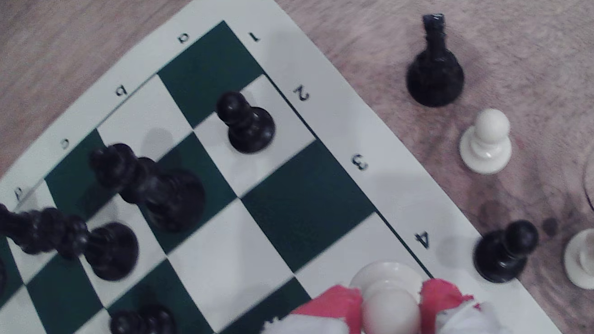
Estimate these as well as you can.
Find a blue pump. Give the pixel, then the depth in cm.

No blue pump in view.

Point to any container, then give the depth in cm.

No container visible.

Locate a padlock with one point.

Not in this picture.

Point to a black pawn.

504,252

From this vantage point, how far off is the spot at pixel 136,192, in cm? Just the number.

17.9

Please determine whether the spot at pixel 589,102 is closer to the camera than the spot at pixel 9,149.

Yes.

